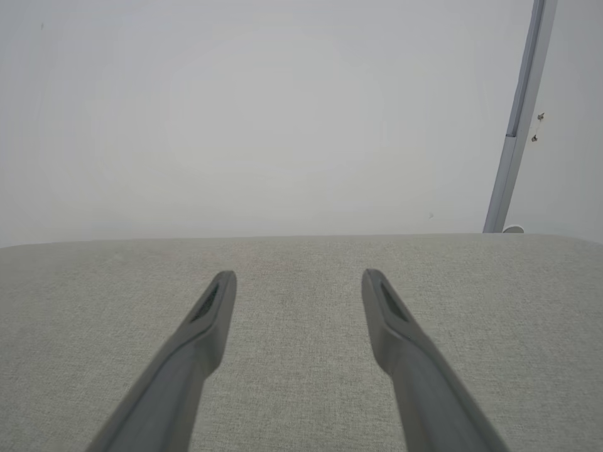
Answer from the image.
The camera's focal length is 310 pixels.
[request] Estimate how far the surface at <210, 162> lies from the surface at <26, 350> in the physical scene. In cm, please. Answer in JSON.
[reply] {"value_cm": 39.5}
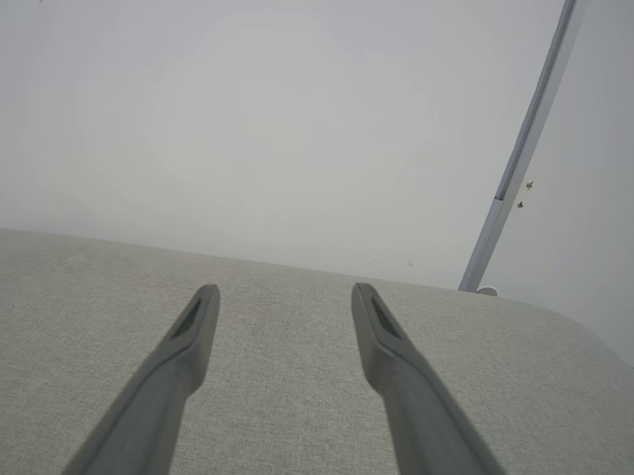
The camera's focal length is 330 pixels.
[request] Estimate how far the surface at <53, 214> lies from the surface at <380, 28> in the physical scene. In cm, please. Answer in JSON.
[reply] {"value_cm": 69.0}
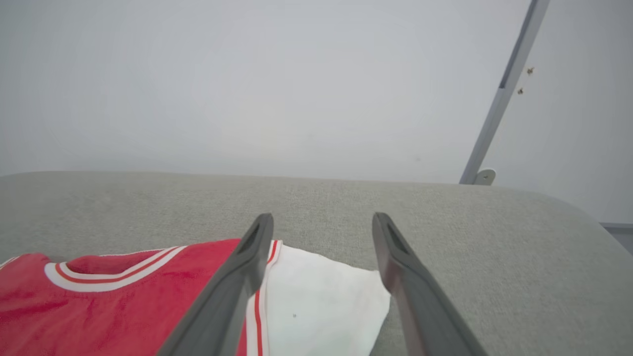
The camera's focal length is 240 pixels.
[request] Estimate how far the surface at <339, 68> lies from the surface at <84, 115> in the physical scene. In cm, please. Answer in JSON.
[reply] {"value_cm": 52.9}
